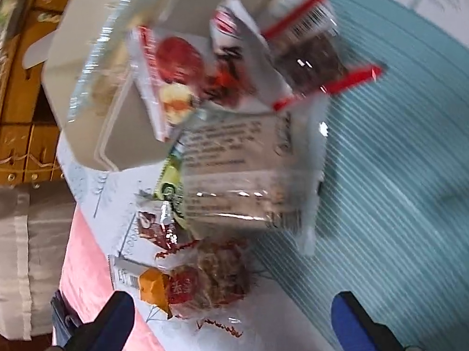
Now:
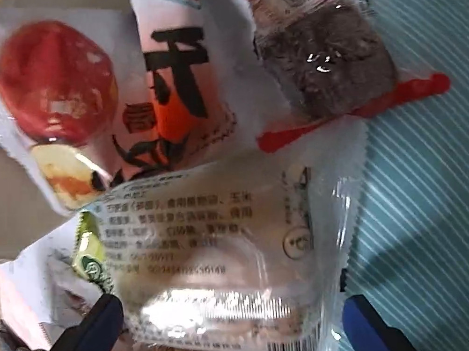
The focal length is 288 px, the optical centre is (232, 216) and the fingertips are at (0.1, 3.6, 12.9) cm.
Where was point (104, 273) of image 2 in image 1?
[175, 193]
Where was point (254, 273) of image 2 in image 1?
[259, 163]
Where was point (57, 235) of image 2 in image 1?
[146, 179]
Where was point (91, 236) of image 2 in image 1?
[172, 168]
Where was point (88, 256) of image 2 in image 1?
[168, 183]
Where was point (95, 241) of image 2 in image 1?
[175, 171]
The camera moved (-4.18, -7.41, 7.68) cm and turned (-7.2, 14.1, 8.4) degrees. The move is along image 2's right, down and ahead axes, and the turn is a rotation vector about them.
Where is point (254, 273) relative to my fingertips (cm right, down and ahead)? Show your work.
In image 1: (259, 163)
Lens distortion: small
Without the rotation = (259, 163) rotated by (7.2, -14.1, -8.4) degrees = (176, 125)
Disparity in y = 125 - 273 = -148 px
Pixels from centre = 125 - 216 = -91 px
Depth = (focal length × move down - pixels from centre × move ahead) / disparity = (288 × (-7.41) - (-91) × 7.68) / (-148) = (-2134.08 - (-698.88)) / (-148) = -1435.2 / (-148) = 9.7 cm
Right of the camera = (x - centre x) × depth / focal length = (254 - 232) × 9.7 / 288 = 0.7 cm
Down from the camera = (y - centre y) × depth / focal length = (273 - 216) × 9.7 / 288 = 1.9 cm
From the fingertips = (right, down, depth) - fingertips = (0.7, 1.9, 9.7) - (0.1, 3.6, 12.9) = (0.6, -1.7, -3.2) cm
Would closing now pinch that exact spot? no
